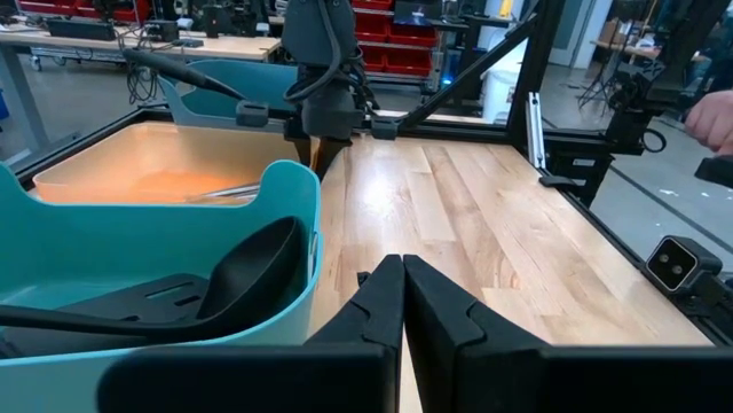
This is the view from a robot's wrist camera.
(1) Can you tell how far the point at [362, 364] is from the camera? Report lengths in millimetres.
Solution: 35 millimetres
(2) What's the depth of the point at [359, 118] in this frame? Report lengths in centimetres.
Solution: 37.9 centimetres
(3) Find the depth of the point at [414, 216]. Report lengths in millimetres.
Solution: 488 millimetres
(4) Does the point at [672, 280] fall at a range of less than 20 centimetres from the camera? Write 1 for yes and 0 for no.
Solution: 0
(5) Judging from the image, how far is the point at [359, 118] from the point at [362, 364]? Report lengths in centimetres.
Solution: 36.1 centimetres
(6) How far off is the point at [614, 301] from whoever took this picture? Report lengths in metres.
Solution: 0.375 metres
